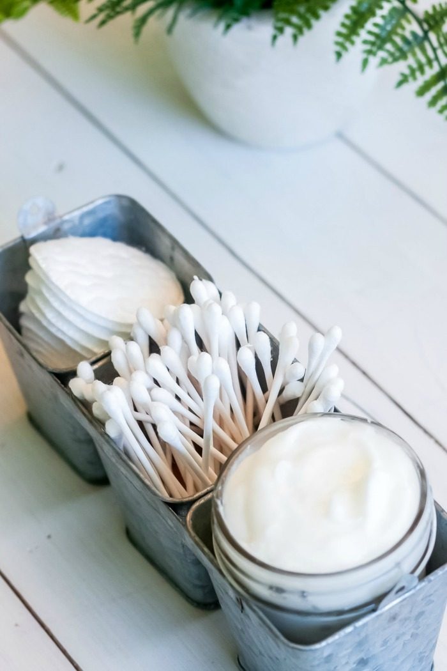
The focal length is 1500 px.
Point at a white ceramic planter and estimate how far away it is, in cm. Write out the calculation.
Location: (268, 78)
Endpoints: (172, 56), (363, 101)
Size in the image = √((363 - 172)² + (101 - 56)²) = 196 px
Real size ≈ 9.2 cm
Depth = focal length × real size / size in the image = 1500 × 9.2 / 196 = 70.4 cm
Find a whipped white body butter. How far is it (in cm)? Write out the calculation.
Location: (321, 521)
Endpoints: (234, 585), (414, 452)
Size in the image = √((414 - 234)² + (585 - 452)²) = 224 px
Real size ≈ 7.1 cm
Depth = focal length × real size / size in the image = 1500 × 7.1 / 224 = 47.5 cm
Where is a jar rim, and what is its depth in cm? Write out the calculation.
Location: (285, 426)
Endpoints: (212, 500), (428, 484)
Size in the image = √((428 - 212)² + (500 - 484)²) = 217 px
Real size ≈ 7.0 cm
Depth = focal length × real size / size in the image = 1500 × 7.0 / 217 = 48.4 cm
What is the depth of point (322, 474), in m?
0.482
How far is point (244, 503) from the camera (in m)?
0.482
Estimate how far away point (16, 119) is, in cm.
78.5
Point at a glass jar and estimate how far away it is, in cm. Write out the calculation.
Location: (320, 590)
Endpoints: (221, 568), (433, 544)
Size in the image = √((433 - 221)² + (568 - 544)²) = 213 px
Real size ≈ 6.7 cm
Depth = focal length × real size / size in the image = 1500 × 6.7 / 213 = 47.2 cm
